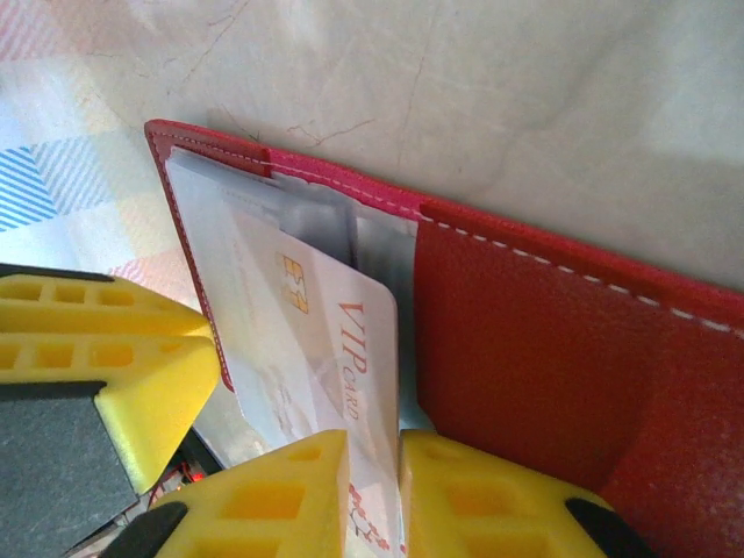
| jaws-to-card holder at <582, 363> translation | right by 2.5cm, up by 3.9cm and back by 2.2cm |
